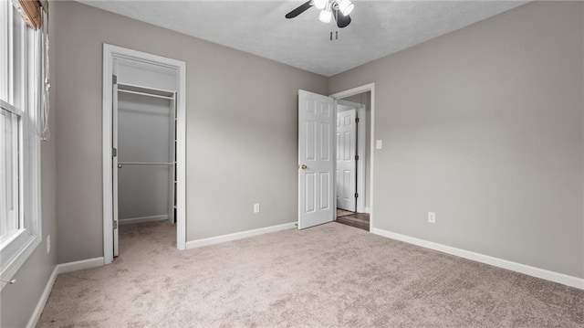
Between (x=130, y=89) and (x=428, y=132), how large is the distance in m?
4.37

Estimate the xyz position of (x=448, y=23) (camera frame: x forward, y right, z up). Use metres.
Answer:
(2.67, 1.61, 1.45)

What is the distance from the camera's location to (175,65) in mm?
2883

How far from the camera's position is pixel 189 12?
8.25ft

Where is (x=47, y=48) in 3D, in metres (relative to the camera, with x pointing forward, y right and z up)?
(1.87, -1.76, 0.83)

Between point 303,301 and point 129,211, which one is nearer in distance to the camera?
point 303,301

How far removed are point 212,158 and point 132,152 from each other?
1985mm

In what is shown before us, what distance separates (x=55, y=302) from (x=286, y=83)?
336cm

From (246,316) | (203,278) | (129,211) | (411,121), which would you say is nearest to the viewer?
(246,316)

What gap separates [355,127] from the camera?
17.0 ft

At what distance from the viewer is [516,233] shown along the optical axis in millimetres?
2414

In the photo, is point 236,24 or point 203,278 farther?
point 236,24

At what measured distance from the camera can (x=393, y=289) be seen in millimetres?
2045

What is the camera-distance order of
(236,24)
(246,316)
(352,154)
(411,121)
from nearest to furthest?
(246,316), (236,24), (411,121), (352,154)

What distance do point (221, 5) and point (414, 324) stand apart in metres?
2.95

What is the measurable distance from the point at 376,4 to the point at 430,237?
256 cm

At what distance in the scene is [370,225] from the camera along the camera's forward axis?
3652 mm

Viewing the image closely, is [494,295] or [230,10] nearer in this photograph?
[494,295]

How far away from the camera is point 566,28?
7.09 ft

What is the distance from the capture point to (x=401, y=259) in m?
2.66

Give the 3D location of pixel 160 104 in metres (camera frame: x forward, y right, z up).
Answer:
(4.45, -2.26, 1.02)

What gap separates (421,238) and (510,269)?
0.86m

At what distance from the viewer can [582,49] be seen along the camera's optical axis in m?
2.08
